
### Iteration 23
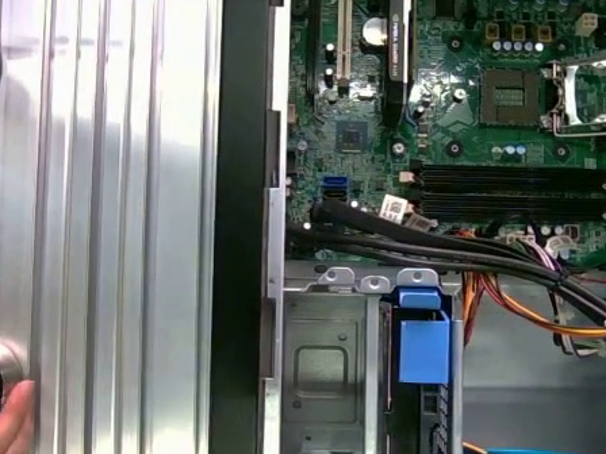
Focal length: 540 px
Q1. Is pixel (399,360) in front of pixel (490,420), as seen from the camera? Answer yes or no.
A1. Yes

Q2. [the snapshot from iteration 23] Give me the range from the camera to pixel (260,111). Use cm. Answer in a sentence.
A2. The range from the camera to pixel (260,111) is 21.8 centimeters.


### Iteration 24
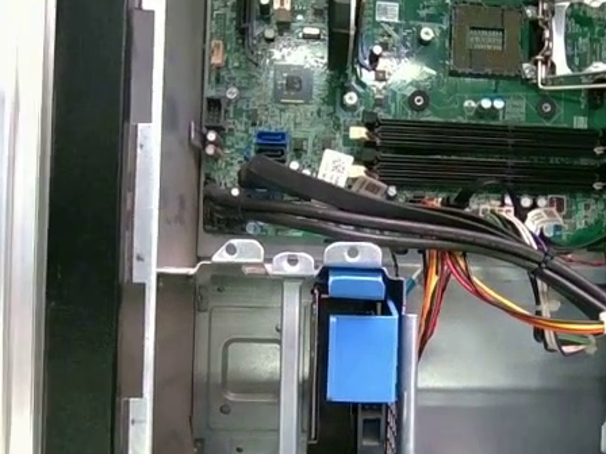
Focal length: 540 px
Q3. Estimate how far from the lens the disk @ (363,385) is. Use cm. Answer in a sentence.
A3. The estimated depth of the disk @ (363,385) from the camera is 15.6 centimeters.

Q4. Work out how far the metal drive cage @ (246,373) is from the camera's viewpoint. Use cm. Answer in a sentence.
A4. The z-distance from the camera to the metal drive cage @ (246,373) is 31.0 centimeters.

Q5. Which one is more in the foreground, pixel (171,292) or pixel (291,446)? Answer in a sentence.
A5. Between pixel (171,292) and pixel (291,446), the one more in the foreground is pixel (291,446).

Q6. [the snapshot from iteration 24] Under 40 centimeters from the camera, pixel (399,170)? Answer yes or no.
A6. Yes

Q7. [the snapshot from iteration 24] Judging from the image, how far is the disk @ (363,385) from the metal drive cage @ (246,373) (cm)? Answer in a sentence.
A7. Going straight from the disk @ (363,385) to the metal drive cage @ (246,373) covers 16.6 centimeters.

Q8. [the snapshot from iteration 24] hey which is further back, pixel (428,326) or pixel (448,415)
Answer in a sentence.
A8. Between pixel (428,326) and pixel (448,415), the more distant from the lens is pixel (448,415).

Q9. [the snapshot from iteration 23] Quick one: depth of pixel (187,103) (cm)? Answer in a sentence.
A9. From where the picture was taken, pixel (187,103) is about 40.4 centimeters away.

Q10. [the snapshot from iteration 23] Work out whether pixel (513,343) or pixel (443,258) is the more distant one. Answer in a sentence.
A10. Depth comparison of pixel (513,343) and pixel (443,258): the farther is pixel (513,343).

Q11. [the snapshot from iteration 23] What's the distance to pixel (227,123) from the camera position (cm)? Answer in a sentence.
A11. The distance from the camera to pixel (227,123) is 21.8 centimeters.

